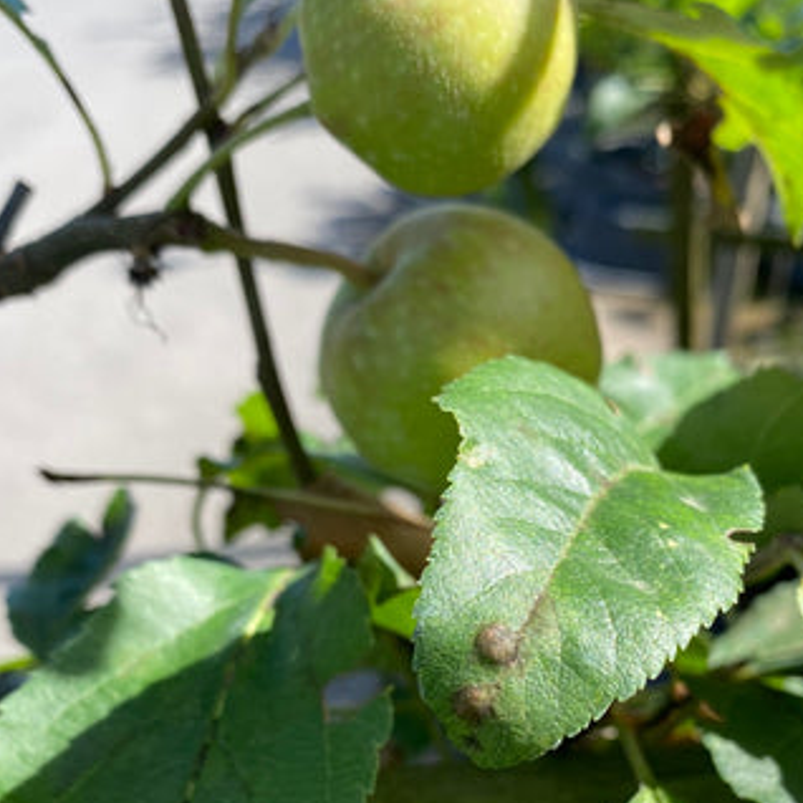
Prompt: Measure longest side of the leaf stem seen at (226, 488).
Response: Looks like 0.065 m.

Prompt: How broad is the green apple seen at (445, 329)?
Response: I'd say 0.050 m.

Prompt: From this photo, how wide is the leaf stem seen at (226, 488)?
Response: Something like 0.002 m.

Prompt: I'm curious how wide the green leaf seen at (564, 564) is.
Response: roughly 0.043 m

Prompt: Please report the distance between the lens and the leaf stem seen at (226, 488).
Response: It's 0.400 m away.

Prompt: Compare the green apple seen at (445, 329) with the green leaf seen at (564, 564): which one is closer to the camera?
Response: The green leaf, I think.

